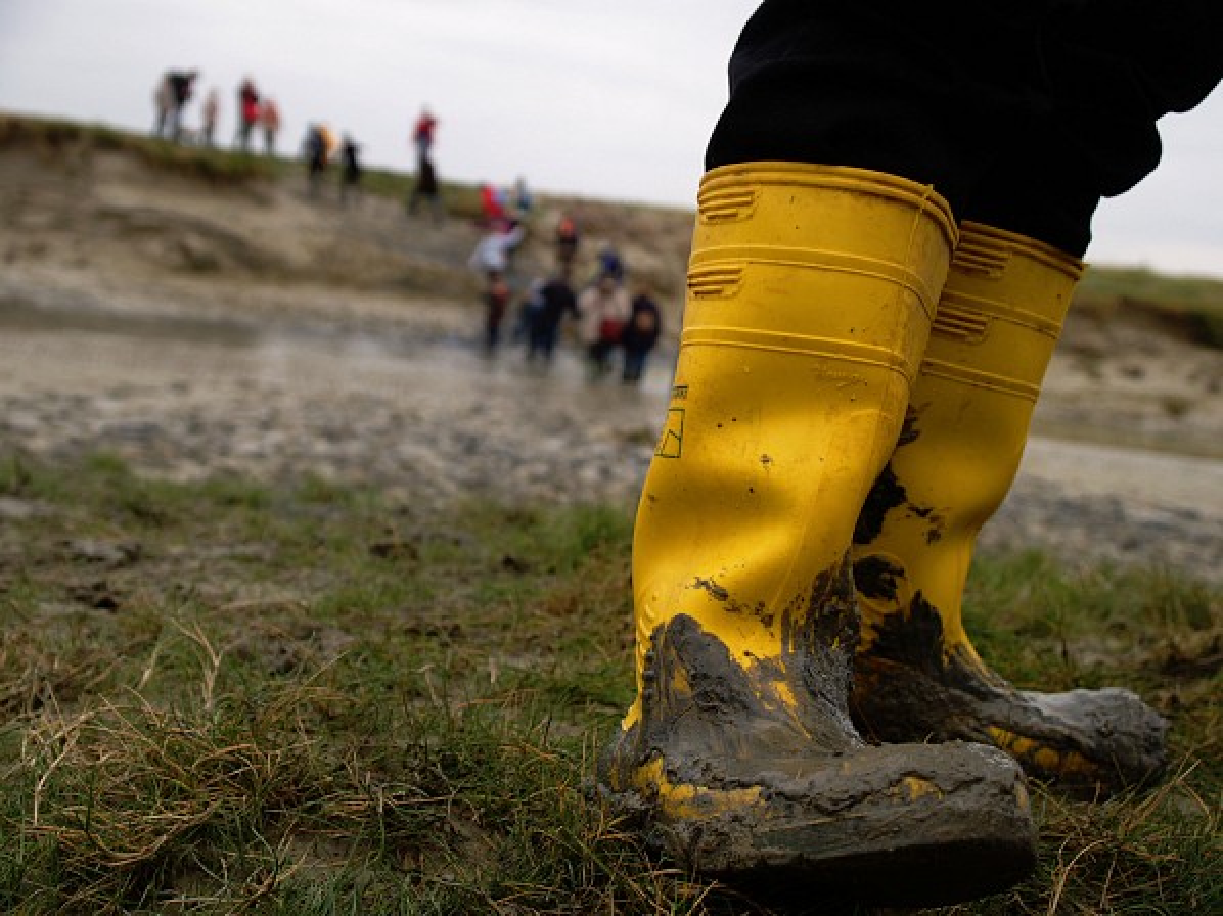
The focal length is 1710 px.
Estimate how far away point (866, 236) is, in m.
0.880
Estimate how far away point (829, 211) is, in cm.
88.0
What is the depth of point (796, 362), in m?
0.882
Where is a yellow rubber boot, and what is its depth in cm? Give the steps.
Position in the image: (784, 563)
Edge pixels: (784, 164), (802, 900)
Apparent span = sqrt((802 - 784)^2 + (900 - 164)^2) = 736 px
True span: about 38.0 cm
Distance = focal length * true span / apparent span = 1710 * 38.0 / 736 = 88.3 cm
